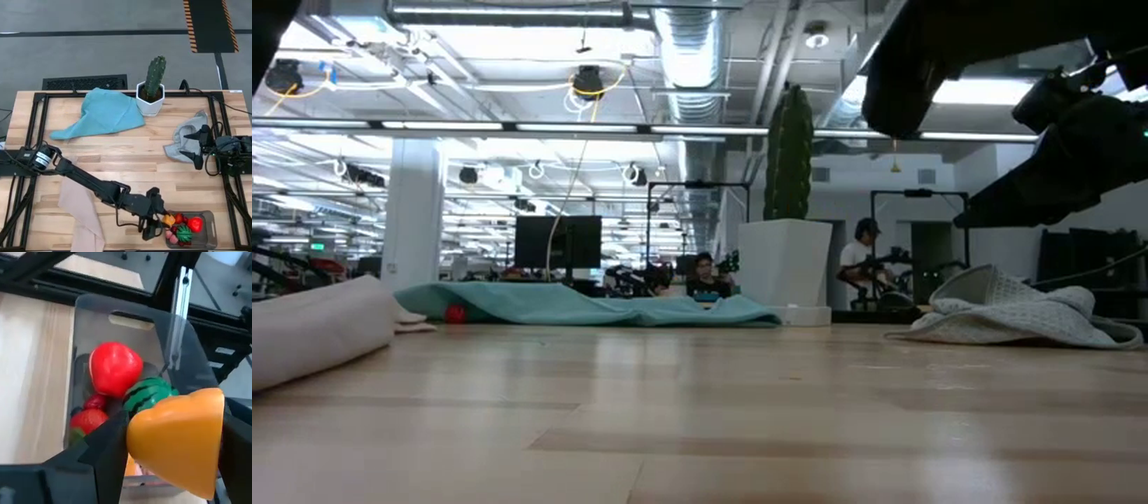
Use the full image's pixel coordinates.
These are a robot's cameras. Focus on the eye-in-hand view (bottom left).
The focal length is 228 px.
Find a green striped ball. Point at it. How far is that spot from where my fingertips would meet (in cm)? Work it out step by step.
Where the fingertips would meet: pixel (168, 420), depth: about 11.0 cm
Green striped ball: pixel (146, 392), depth: about 20.3 cm
Forward = object depth - fingertip depth = 20.3 - 11.0 = 9.3 cm
Right of the fingertips: about -1.1 cm
Down from the fingertips: about -0.8 cm
Total distance = sqrt(forward^2 + right^2 + down^2) = sqrt(9.3^2 + (-1.1)^2 + (-0.8)^2) = 9.4 cm
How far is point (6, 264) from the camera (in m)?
0.318
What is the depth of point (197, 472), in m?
0.089
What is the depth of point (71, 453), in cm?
6.5
